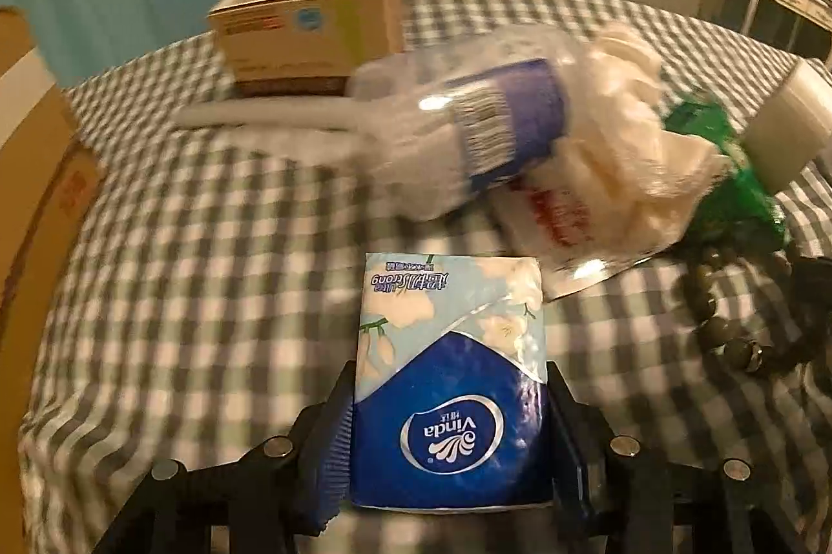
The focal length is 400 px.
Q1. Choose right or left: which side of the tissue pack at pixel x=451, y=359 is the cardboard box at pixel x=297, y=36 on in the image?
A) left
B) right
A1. A) left

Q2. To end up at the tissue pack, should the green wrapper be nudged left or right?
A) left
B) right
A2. A) left

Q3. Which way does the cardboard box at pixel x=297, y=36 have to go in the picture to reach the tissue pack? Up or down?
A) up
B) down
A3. B) down

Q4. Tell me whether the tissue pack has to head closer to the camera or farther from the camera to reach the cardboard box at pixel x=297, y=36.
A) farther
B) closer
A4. A) farther

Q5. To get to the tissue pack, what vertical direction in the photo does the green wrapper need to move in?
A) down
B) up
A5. A) down

